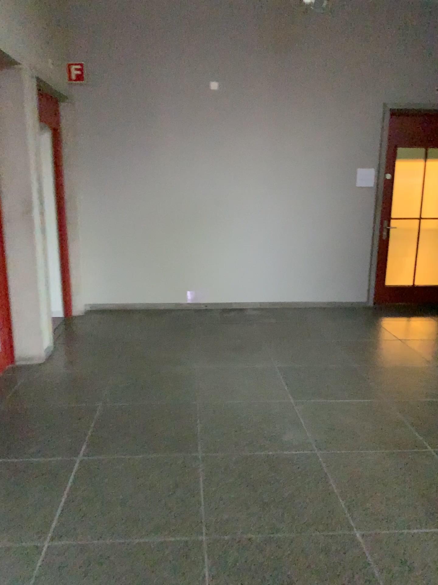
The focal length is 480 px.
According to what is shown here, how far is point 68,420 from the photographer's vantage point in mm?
3148

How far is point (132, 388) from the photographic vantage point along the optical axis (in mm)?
3652

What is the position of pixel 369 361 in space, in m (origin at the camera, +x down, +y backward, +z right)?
(0.66, -4.25, 1.33)

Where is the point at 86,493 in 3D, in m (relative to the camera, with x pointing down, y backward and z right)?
(1.04, -2.42, -0.66)

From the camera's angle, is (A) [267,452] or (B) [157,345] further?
(B) [157,345]

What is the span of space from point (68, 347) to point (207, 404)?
1737 millimetres

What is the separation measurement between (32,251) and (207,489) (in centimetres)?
255

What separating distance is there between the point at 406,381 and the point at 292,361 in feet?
3.09

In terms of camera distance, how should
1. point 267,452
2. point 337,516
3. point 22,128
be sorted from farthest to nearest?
1. point 22,128
2. point 267,452
3. point 337,516

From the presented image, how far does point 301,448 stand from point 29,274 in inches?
102

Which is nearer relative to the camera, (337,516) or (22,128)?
(337,516)

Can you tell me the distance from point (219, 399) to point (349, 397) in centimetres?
95

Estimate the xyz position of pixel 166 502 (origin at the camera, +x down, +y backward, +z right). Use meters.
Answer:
(1.05, -2.36, -0.25)

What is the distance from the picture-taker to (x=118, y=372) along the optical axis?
395 centimetres

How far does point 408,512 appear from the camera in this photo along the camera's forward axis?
231 cm

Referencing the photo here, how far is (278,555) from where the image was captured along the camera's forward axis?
204 cm

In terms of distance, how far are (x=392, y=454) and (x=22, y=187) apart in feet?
10.9

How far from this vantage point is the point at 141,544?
209cm

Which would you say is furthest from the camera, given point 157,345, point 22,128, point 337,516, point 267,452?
point 157,345

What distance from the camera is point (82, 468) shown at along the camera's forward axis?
2.63 metres

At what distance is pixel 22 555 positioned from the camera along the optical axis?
79.1 inches

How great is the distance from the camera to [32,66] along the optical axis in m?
4.11
